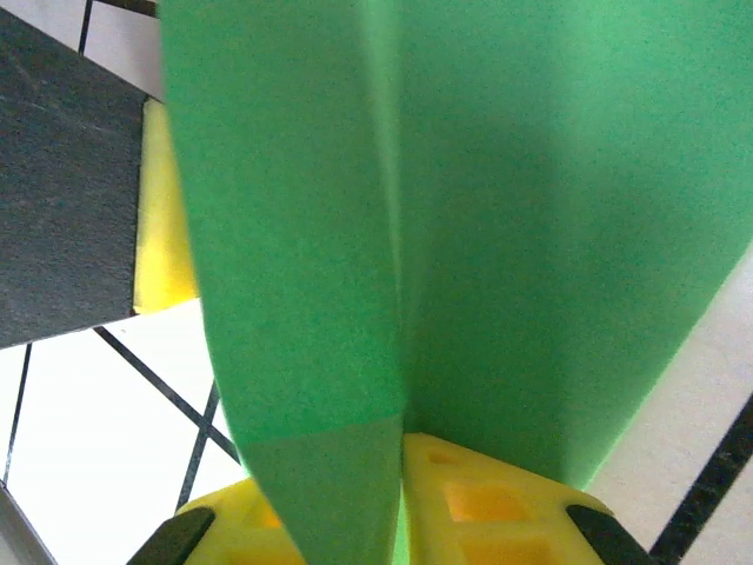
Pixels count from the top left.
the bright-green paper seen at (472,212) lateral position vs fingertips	right by 1.5 cm
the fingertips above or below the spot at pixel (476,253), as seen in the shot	below
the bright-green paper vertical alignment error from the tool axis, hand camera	up by 4.7 cm
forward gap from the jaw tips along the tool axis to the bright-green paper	1.3 cm
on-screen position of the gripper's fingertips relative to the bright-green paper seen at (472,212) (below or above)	below
